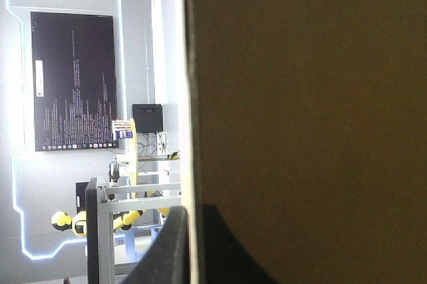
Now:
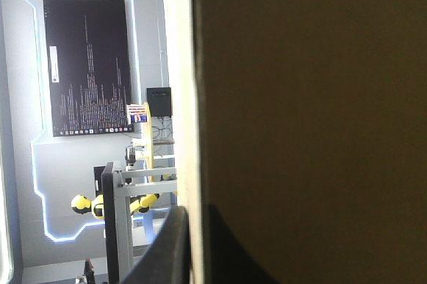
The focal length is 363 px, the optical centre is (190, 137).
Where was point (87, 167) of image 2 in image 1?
[69, 183]
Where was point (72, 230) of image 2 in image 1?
[51, 248]
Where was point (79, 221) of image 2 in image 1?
[58, 238]
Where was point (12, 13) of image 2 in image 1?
out of view
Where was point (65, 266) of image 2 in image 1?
out of view
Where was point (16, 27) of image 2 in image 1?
[2, 40]
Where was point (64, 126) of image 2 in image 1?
[47, 141]
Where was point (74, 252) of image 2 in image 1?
[52, 270]
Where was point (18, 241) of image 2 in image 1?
out of view
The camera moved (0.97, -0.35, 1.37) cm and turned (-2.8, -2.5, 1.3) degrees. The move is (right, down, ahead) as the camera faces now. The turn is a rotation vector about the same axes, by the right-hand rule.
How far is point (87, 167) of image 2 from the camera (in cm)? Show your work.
In image 1: (69, 183)
Lens distortion: small
Corrected for the turn = (69, 183) rotated by (2.8, 2.5, -1.3) degrees = (88, 167)
Parallax in x = 88 - 87 = 1 px, too small to triangulate
Depth ≈ 486.7 cm
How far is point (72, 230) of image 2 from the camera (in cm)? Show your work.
In image 1: (51, 248)
Lens distortion: small
Corrected for the turn = (51, 248) rotated by (2.8, 2.5, -1.3) degrees = (73, 230)
Parallax in x = 73 - 72 = 1 px, too small to triangulate
Depth ≈ 490.6 cm
